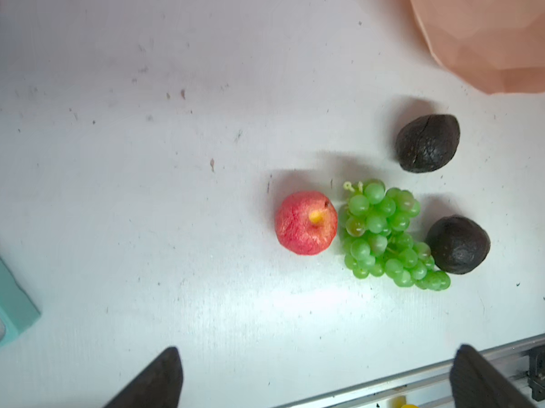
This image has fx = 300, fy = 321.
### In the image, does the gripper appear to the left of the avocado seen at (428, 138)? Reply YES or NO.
YES

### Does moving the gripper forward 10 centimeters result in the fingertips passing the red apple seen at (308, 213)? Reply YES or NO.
NO

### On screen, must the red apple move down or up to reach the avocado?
Up

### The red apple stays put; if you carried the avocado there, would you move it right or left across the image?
Left

